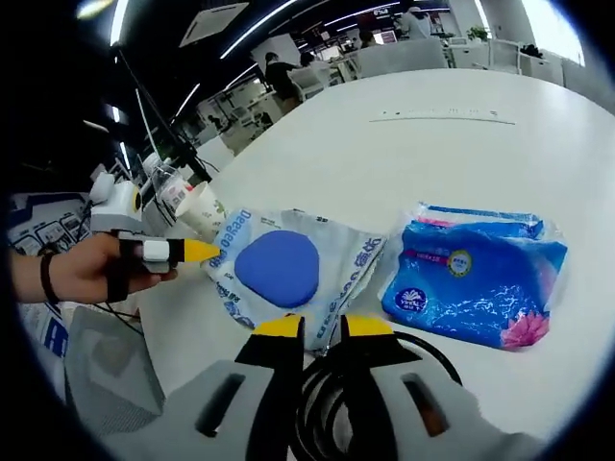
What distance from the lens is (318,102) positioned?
68.3 cm

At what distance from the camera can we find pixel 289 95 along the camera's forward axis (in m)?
3.001

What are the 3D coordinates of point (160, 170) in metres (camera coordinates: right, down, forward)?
(-0.251, -0.089, 0.248)

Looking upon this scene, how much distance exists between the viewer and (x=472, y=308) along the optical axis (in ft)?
0.307

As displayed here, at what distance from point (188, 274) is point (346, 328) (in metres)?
0.282

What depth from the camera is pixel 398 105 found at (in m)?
0.367

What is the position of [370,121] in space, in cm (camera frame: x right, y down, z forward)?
(10.7, -20.6, 35.6)

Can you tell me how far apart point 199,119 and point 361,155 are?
18.279 ft

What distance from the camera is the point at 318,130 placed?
1.422ft

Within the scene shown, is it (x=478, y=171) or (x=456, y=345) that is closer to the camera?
(x=456, y=345)

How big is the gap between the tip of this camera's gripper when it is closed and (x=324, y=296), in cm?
2.1

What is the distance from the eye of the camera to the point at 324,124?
0.450 metres

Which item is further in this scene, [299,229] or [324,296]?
[299,229]

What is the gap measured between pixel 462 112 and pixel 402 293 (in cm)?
34.9

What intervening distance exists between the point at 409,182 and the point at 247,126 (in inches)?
179.81

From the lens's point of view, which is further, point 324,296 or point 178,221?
point 178,221

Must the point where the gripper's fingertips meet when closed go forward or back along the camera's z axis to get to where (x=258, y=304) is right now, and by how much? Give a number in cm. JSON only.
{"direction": "forward", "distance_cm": 4.2}

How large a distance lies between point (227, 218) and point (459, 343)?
28.1cm

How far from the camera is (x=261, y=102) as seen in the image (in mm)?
3649

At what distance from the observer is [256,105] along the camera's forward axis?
3.741 m

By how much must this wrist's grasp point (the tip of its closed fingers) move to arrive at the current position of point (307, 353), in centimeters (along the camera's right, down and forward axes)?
(-1.8, 3.9, 0.0)

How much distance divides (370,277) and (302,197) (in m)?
0.158

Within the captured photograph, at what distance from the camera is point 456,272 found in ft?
0.360

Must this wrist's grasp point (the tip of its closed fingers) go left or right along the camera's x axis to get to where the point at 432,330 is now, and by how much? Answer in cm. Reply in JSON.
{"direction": "right", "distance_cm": 6.3}

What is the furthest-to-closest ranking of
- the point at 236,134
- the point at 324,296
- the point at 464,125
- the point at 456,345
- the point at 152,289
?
the point at 236,134 > the point at 152,289 > the point at 464,125 > the point at 324,296 > the point at 456,345

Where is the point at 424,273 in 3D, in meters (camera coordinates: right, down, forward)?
(0.073, 0.033, 0.122)

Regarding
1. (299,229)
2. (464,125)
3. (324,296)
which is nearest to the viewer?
(324,296)
